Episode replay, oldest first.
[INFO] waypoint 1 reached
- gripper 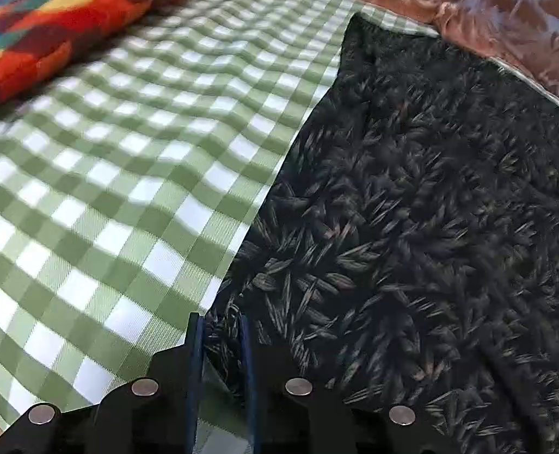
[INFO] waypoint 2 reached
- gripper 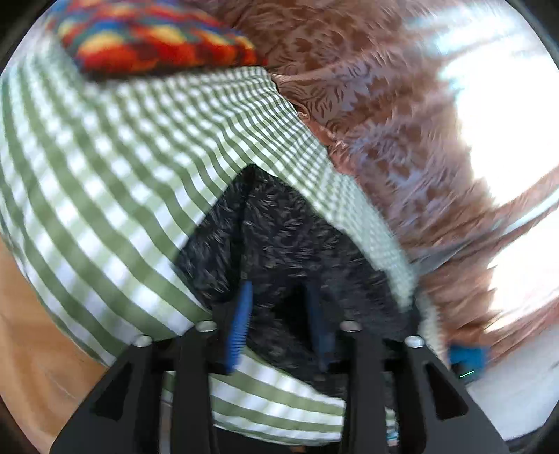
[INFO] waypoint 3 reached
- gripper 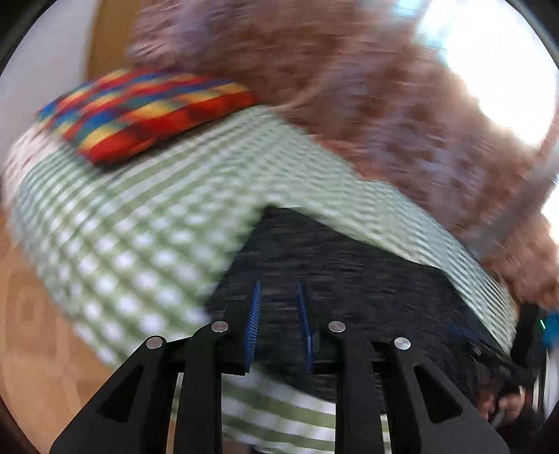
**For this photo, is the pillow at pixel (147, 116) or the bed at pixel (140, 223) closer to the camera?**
The bed.

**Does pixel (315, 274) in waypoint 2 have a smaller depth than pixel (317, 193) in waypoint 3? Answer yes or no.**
Yes.

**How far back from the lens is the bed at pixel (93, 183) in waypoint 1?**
Roughly 153 mm.

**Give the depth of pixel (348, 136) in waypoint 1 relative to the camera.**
Roughly 198 mm.

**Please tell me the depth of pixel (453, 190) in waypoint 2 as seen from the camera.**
Roughly 466 mm.

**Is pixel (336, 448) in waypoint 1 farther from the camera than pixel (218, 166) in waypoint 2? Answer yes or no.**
No.

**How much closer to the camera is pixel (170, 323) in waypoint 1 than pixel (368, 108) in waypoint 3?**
292 mm.

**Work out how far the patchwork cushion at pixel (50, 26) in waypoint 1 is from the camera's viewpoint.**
Roughly 187 mm.

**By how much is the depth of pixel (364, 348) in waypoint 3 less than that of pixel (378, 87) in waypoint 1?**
172 mm.

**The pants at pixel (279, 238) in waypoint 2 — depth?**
Roughly 202 mm.

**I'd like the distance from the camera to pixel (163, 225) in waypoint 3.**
Roughly 200 mm.

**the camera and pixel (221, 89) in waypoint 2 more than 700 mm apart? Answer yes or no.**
No.

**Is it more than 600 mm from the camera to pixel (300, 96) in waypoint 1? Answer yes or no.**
No.

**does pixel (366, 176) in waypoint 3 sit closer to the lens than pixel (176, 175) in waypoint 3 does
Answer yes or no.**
No.

